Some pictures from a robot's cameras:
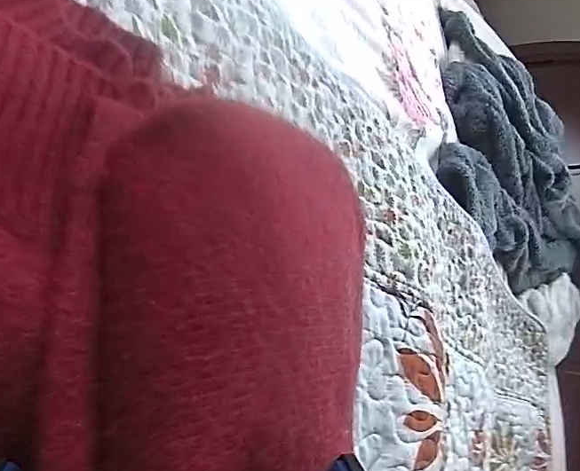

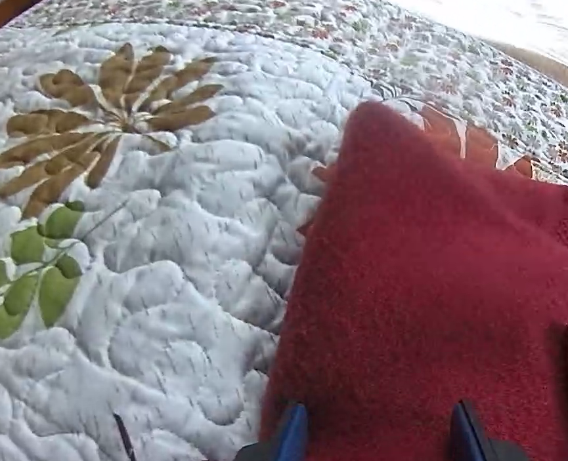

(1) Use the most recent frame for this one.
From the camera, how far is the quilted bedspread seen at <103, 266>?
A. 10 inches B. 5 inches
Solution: B
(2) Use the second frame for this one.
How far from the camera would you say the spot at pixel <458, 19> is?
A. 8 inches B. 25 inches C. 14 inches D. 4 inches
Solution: C
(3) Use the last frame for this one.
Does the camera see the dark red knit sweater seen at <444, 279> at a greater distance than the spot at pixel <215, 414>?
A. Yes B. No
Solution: A
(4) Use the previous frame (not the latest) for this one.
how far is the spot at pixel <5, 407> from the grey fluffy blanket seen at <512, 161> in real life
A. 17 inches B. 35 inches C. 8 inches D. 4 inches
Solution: B
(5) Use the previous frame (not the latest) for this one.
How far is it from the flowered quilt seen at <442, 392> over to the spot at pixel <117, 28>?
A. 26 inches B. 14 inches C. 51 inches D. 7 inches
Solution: B
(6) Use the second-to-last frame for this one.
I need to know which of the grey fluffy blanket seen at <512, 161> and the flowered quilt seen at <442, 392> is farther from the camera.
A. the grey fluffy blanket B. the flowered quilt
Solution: A
